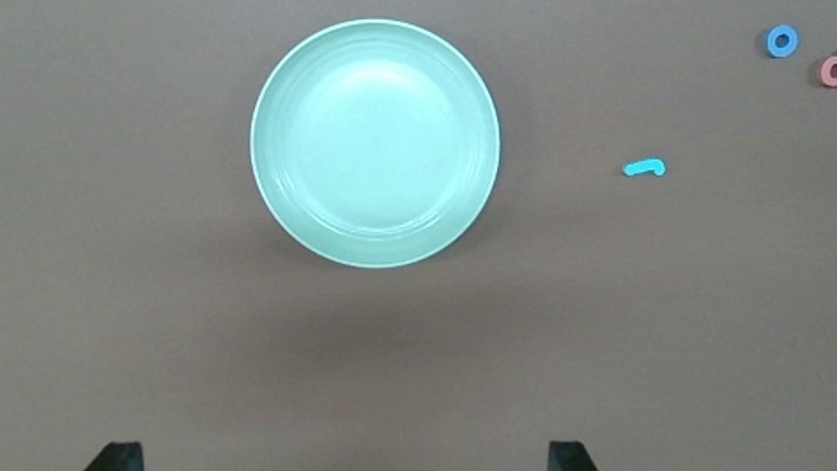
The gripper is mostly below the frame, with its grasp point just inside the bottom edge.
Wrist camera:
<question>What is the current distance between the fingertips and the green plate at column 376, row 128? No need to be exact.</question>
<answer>About 16 inches</answer>
